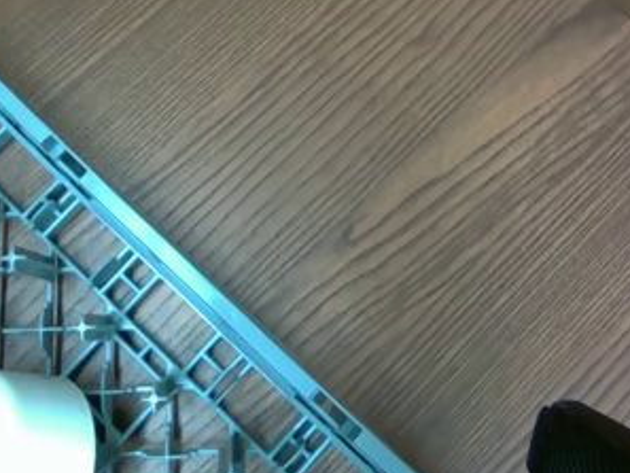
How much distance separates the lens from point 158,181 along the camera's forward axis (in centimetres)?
45.1

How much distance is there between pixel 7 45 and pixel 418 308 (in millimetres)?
334

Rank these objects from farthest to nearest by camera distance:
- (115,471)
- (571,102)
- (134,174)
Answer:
(571,102), (134,174), (115,471)

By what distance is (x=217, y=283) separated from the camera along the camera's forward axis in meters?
0.446

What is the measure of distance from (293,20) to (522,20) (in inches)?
6.35

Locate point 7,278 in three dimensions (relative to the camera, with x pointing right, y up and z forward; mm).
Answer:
(-199, -28, 424)

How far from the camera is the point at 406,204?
0.470 meters

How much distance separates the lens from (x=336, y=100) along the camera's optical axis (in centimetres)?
47.5

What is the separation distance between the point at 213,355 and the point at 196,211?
9.4 centimetres

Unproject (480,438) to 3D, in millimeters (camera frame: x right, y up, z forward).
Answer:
(99, -123, 454)

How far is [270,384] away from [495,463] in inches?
5.74

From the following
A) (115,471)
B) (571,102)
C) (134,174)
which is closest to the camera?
(115,471)

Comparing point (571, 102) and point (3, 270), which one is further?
point (571, 102)

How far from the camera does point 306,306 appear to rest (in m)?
0.452

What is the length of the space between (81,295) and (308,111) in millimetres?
195

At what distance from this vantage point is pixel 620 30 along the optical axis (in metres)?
0.508

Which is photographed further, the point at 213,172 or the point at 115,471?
the point at 213,172

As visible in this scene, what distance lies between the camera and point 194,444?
1.387ft

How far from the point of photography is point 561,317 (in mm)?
472

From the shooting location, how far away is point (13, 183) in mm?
431

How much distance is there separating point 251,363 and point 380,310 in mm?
91

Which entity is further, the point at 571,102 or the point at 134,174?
the point at 571,102

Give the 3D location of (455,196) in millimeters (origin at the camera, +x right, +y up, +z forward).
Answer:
(91, 28, 475)
